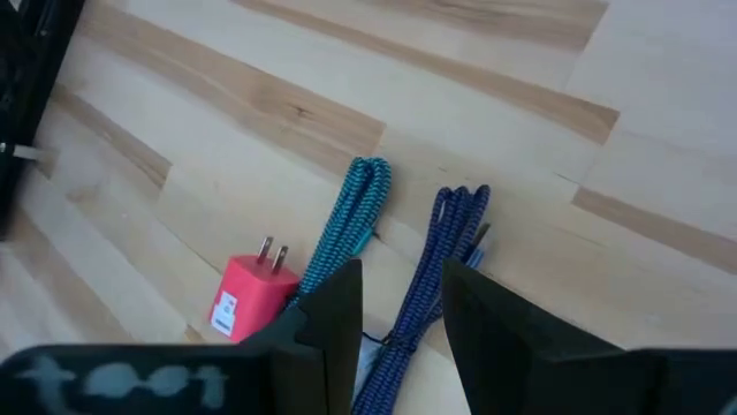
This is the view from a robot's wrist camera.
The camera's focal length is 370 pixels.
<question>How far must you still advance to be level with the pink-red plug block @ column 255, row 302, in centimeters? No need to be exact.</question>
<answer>~7 cm</answer>
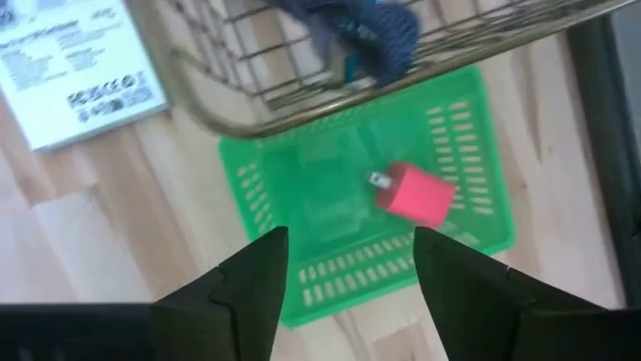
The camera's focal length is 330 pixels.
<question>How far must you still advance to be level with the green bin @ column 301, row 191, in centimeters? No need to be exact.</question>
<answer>~11 cm</answer>
